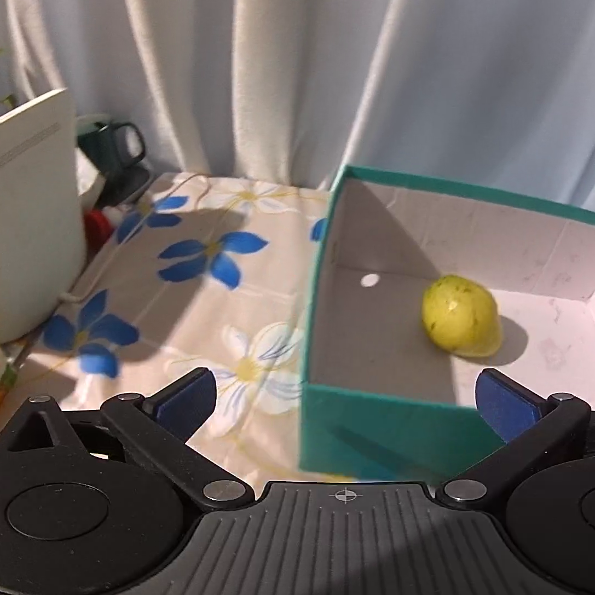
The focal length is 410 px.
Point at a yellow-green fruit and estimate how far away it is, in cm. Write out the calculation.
Location: (460, 315)
Endpoints: (462, 277), (462, 356)
Span in pixels = 356 − 277 = 79 px
Actual span ≈ 6.1 cm
Depth = focal length × actual span ÷ span in pixels = 410 × 6.1 ÷ 79 = 31.7 cm
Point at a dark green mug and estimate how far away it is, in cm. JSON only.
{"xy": [101, 137], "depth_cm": 39.6}
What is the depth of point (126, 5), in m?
0.34
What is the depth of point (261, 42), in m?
0.35
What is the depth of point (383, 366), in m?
0.31
